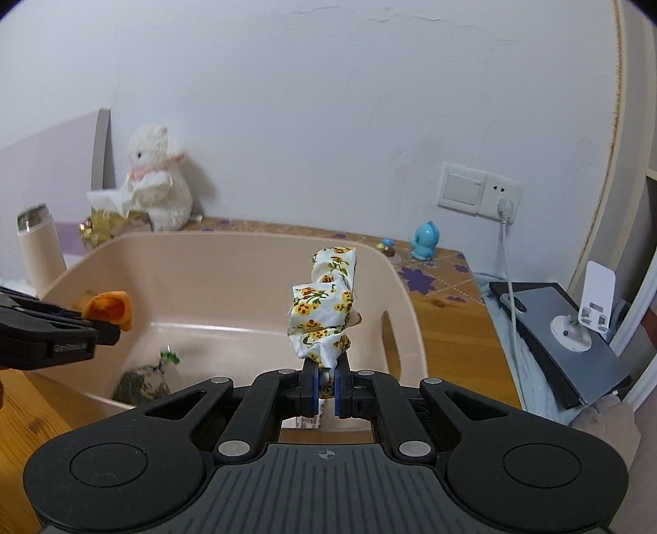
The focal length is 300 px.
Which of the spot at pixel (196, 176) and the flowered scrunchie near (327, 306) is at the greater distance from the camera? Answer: the spot at pixel (196, 176)
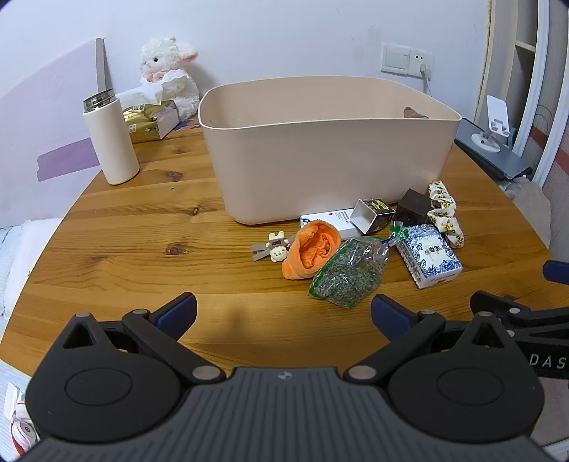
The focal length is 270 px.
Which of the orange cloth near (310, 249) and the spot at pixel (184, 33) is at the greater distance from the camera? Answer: the spot at pixel (184, 33)
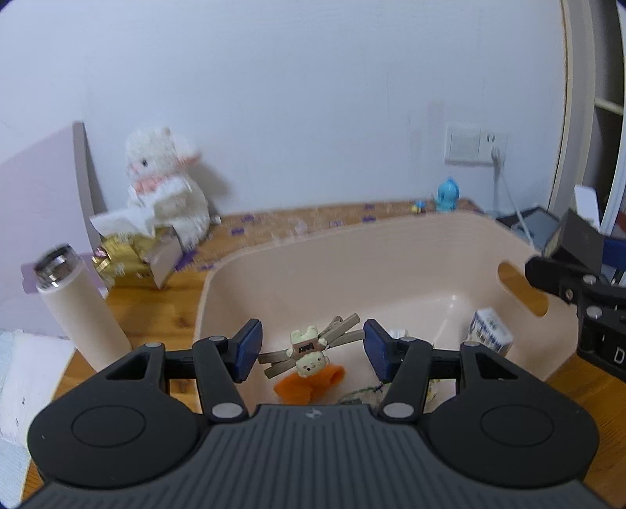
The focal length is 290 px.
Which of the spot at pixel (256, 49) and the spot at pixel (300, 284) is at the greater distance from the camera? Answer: the spot at pixel (256, 49)
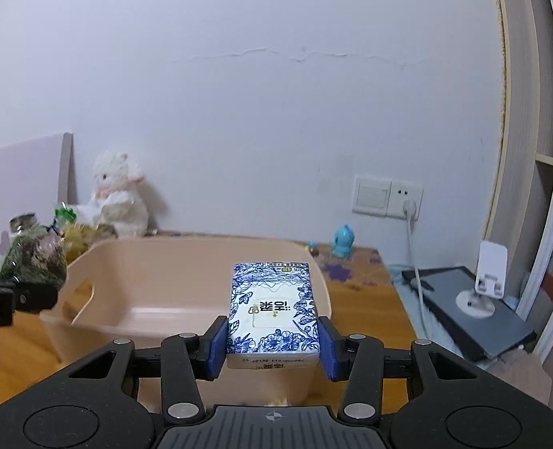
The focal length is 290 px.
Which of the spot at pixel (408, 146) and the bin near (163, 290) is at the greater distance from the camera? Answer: the spot at pixel (408, 146)
